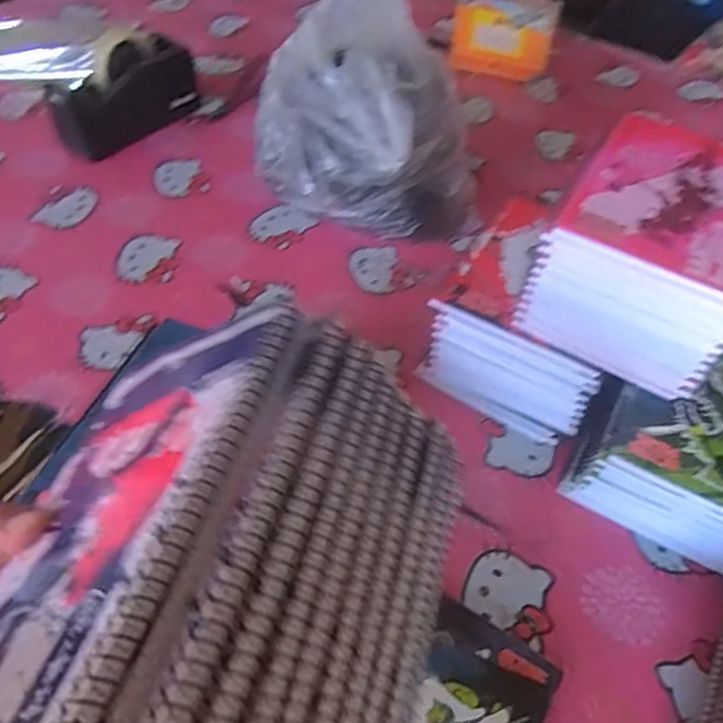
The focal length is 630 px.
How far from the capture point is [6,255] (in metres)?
0.803

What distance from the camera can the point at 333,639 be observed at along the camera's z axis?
235mm

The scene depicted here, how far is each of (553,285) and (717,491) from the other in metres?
0.201

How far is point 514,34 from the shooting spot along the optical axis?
105.8 cm

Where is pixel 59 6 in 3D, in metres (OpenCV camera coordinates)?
(-0.587, -0.694, 1.263)

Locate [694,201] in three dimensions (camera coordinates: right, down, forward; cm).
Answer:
(27.2, -13.0, 49.7)

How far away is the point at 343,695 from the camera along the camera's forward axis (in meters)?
0.231

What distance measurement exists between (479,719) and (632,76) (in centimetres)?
107.4

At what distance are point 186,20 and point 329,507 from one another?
1359 mm

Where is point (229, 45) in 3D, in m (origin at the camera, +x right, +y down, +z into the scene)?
(-0.241, -0.583, 1.175)

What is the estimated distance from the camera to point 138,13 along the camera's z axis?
4.211ft

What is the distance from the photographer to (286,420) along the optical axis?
26.1 centimetres

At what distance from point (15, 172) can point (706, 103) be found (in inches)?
43.60

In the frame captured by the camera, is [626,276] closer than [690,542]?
Yes

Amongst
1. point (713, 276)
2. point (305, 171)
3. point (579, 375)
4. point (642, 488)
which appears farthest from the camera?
point (305, 171)

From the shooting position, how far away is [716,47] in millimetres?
2103

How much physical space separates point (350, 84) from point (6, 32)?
0.800m

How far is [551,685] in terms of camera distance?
1.564 feet

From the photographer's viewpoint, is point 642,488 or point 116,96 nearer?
point 642,488

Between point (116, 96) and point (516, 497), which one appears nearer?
point (516, 497)

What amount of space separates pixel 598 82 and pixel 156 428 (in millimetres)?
1096

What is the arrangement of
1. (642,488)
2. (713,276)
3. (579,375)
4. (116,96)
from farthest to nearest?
1. (116,96)
2. (579,375)
3. (642,488)
4. (713,276)

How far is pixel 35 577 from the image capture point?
26.5 cm
